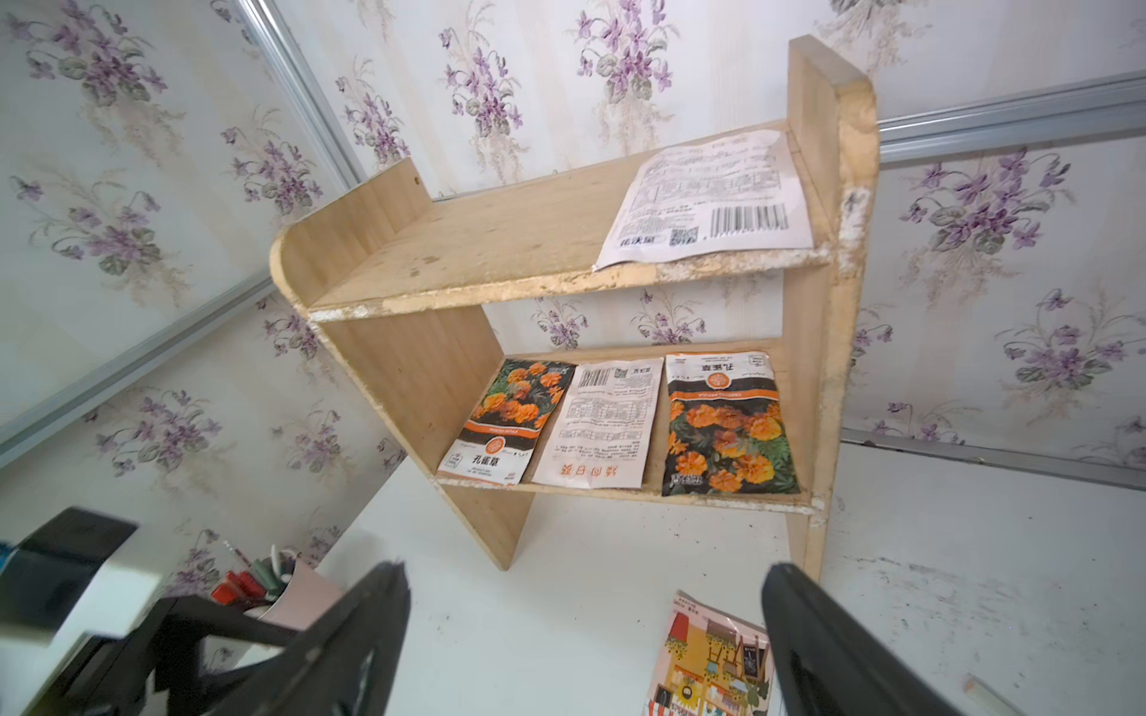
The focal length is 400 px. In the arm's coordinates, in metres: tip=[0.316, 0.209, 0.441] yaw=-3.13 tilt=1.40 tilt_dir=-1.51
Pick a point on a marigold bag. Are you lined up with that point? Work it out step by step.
Marigold bag: pixel (502, 421)
Spot straight below the gripper: below the image
Offset right in the image ≈ -0.159 m
Offset up in the image ≈ 0.296 m
Image right, in the arm's axes = (cos(yaw), sin(yaw)) = (cos(-3.13), sin(-3.13)) = (-1.000, -0.012)
Image up, in the arm's axes = (-sin(yaw), cos(yaw)) = (0.012, -1.000)
Move = offset right × image right + offset up × image up = -0.159 × (-1.000, -0.012) + 0.296 × (0.012, -1.000) = (0.163, -0.294) m
Target = tip + move = (0.316, 0.209) + (0.163, -0.294) = (0.479, -0.085) m
Length of the move = √(0.163² + (-0.294)²) = 0.336 m
Lined up (within 0.02 m)? 0.336 ≥ 0.02, so no
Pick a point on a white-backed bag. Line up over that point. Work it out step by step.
White-backed bag: pixel (603, 421)
Spot straight below the gripper: below the image
Offset right in the image ≈ -0.036 m
Offset up in the image ≈ 0.263 m
Image right, in the arm's axes = (cos(yaw), sin(yaw)) = (cos(-3.13), sin(-3.13)) = (-1.000, -0.012)
Image up, in the arm's axes = (-sin(yaw), cos(yaw)) = (0.012, -1.000)
Move = offset right × image right + offset up × image up = -0.036 × (-1.000, -0.012) + 0.263 × (0.012, -1.000) = (0.039, -0.263) m
Target = tip + move = (0.316, 0.209) + (0.039, -0.263) = (0.355, -0.054) m
Length of the move = √(0.039² + (-0.263)²) = 0.266 m
Lined up before the move (within 0.02 m)? 0.266 ≥ 0.02, so no
